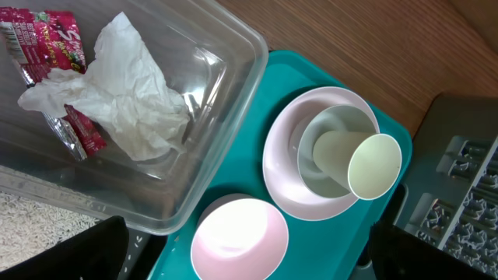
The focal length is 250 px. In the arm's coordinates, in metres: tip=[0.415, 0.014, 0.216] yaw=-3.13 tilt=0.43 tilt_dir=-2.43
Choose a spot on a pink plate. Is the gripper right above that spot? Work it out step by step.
Pink plate: pixel (303, 204)
Where the gripper would land: (187, 136)
Offset right in the picture ≈ 0.158 m
Offset up in the picture ≈ -0.104 m
Picture right, in the arm's axes = (cos(yaw), sin(yaw)) = (cos(-3.13), sin(-3.13)) = (-1.000, -0.012)
Picture up, in the arm's axes = (-sin(yaw), cos(yaw)) = (0.012, -1.000)
Move = offset right × picture right + offset up × picture up = 0.158 × (-1.000, -0.012) + (-0.104) × (0.012, -1.000) = (-0.159, 0.102) m
New position = tip + move = (0.415, 0.014) + (-0.159, 0.102) = (0.256, 0.116) m
Distance to move = √((-0.159)² + 0.102²) = 0.189 m
Lined up (within 0.02 m)? 0.189 ≥ 0.02, so no
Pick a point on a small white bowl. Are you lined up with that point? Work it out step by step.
Small white bowl: pixel (241, 236)
Where the gripper would land: (187, 136)
Offset right in the picture ≈ 0.065 m
Offset up in the picture ≈ -0.138 m
Picture right, in the arm's axes = (cos(yaw), sin(yaw)) = (cos(-3.13), sin(-3.13)) = (-1.000, -0.012)
Picture up, in the arm's axes = (-sin(yaw), cos(yaw)) = (0.012, -1.000)
Move = offset right × picture right + offset up × picture up = 0.065 × (-1.000, -0.012) + (-0.138) × (0.012, -1.000) = (-0.067, 0.137) m
New position = tip + move = (0.415, 0.014) + (-0.067, 0.137) = (0.348, 0.151) m
Distance to move = √((-0.067)² + 0.137²) = 0.153 m
Lined up (within 0.02 m)? 0.153 ≥ 0.02, so no
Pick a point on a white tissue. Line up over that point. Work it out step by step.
White tissue: pixel (121, 94)
Where the gripper would land: (187, 136)
Offset right in the picture ≈ -0.063 m
Offset up in the picture ≈ 0.050 m
Picture right, in the arm's axes = (cos(yaw), sin(yaw)) = (cos(-3.13), sin(-3.13)) = (-1.000, -0.012)
Picture up, in the arm's axes = (-sin(yaw), cos(yaw)) = (0.012, -1.000)
Move = offset right × picture right + offset up × picture up = -0.063 × (-1.000, -0.012) + 0.050 × (0.012, -1.000) = (0.064, -0.049) m
New position = tip + move = (0.415, 0.014) + (0.064, -0.049) = (0.479, -0.035) m
Distance to move = √(0.064² + (-0.049)²) = 0.081 m
Lined up before the move (within 0.02 m)? 0.081 ≥ 0.02, so no
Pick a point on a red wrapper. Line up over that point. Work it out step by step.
Red wrapper: pixel (40, 34)
Where the gripper would land: (187, 136)
Offset right in the picture ≈ -0.126 m
Offset up in the picture ≈ 0.101 m
Picture right, in the arm's axes = (cos(yaw), sin(yaw)) = (cos(-3.13), sin(-3.13)) = (-1.000, -0.012)
Picture up, in the arm's axes = (-sin(yaw), cos(yaw)) = (0.012, -1.000)
Move = offset right × picture right + offset up × picture up = -0.126 × (-1.000, -0.012) + 0.101 × (0.012, -1.000) = (0.127, -0.099) m
New position = tip + move = (0.415, 0.014) + (0.127, -0.099) = (0.542, -0.085) m
Distance to move = √(0.127² + (-0.099)²) = 0.161 m
Lined up before the move (within 0.02 m)? 0.161 ≥ 0.02, so no
